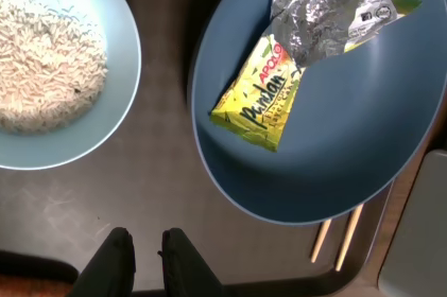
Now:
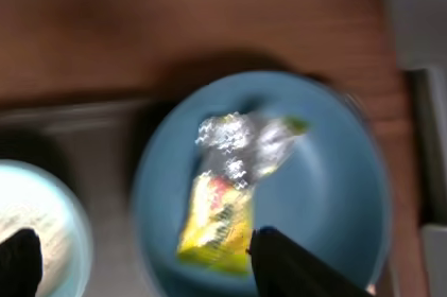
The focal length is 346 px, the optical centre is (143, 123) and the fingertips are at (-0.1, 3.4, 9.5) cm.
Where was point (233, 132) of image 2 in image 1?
out of view
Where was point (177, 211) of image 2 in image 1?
[228, 69]
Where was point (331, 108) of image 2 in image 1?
out of view
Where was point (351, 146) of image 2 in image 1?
[430, 49]
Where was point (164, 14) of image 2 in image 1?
out of view
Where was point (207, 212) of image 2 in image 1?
[255, 79]
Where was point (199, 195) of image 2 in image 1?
[253, 58]
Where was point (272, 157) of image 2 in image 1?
[354, 33]
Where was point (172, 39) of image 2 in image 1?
out of view
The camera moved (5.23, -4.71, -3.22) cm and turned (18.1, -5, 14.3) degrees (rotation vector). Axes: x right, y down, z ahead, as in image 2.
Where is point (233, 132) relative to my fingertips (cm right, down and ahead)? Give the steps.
Same point in image 1: out of view, so can't triangulate
Depth by eye ≈ 28.3 cm
Right of the camera = (x - centre x) × depth / focal length = (233 - 143) × 28.3 / 346 = 7.4 cm
Down from the camera = (y - centre y) × depth / focal length = (132 - 123) × 28.3 / 346 = 0.7 cm
From the fingertips = (right, down, depth) - fingertips = (7.4, 0.7, 28.3) - (-0.1, 3.4, 9.5) = (7.5, -2.7, 18.8) cm
Would closing now pinch that exact spot? no
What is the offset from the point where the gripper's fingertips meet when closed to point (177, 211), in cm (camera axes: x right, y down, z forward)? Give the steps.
Same point in image 1: (228, 69)
Lens distortion: small
Corrected for the turn = (228, 69) rotated by (-18.1, 5, -14.3) degrees = (257, 155)
Parallax in x = 257 - 177 = 80 px
Pixels from centre = 257 - 143 = 114 px
Depth = (focal length × move right - pixels from centre × move ahead) / parallax = (346 × 5.23 - 114 × (-3.22)) / 80 = (1809.58 - (-367.08)) / 80 = 2176.66 / 80 = 27.2 cm
Right of the camera = (x - centre x) × depth / focal length = (177 - 143) × 27.2 / 346 = 2.7 cm
Down from the camera = (y - centre y) × depth / focal length = (211 - 123) × 27.2 / 346 = 6.9 cm
From the fingertips = (right, down, depth) - fingertips = (2.7, 6.9, 27.2) - (-0.1, 3.4, 9.5) = (2.8, 3.5, 17.7) cm
Would closing now pinch that exact spot? no
